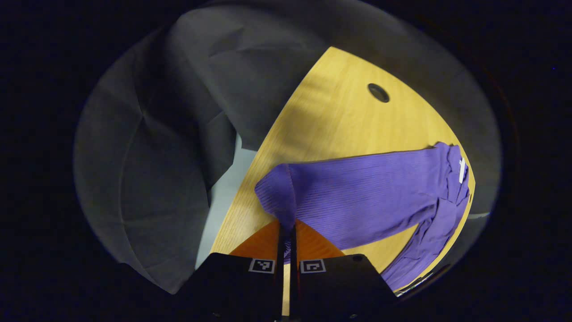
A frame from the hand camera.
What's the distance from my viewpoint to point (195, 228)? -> 24.4 in
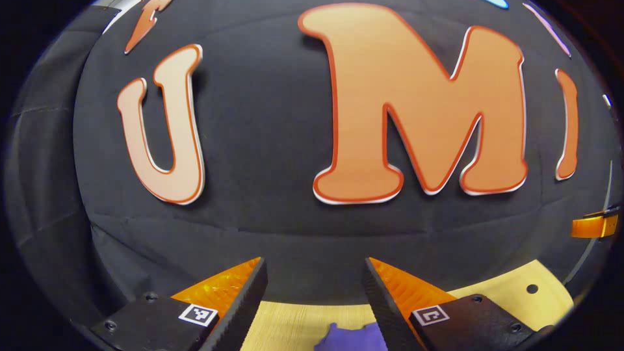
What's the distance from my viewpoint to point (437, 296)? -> 3.0 in
